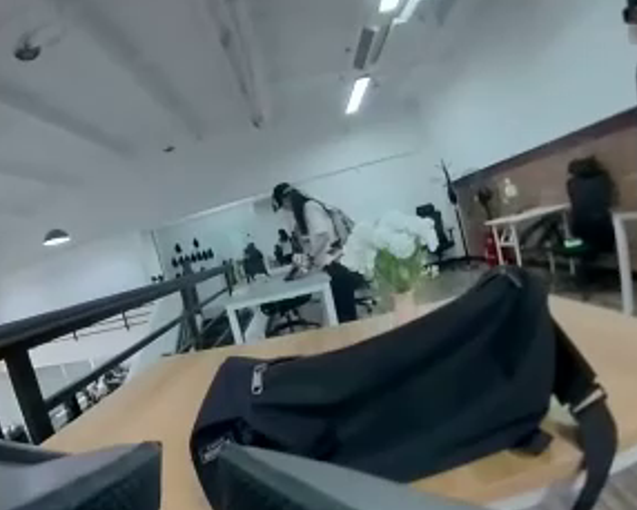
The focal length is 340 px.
How much is the distance from point x=108, y=310 to point x=368, y=36 (meters)? Number only.
Answer: 3.58
Depth comparison between point x=181, y=23 and point x=368, y=36: which is farther?
Answer: point x=368, y=36
9 metres — is point x=393, y=45 closer than that to the camera? (yes/no)
Answer: Yes.
camera to point x=34, y=36 longer than camera to point x=108, y=310? (yes/no)
Answer: Yes.
Depth estimate for point x=350, y=428, please. Measure in meters. Number only.
Answer: 0.34
Estimate depth: point x=221, y=21. Measure in meters. Number only.
Answer: 2.97
How far apart, point to point, are point x=393, y=45 and point x=181, y=23 (meters)? Number only.
Answer: 2.55
